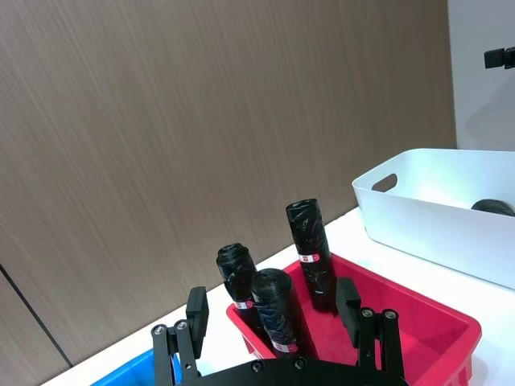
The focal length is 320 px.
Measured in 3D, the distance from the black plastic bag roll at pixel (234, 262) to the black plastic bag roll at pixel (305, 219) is 112 mm.
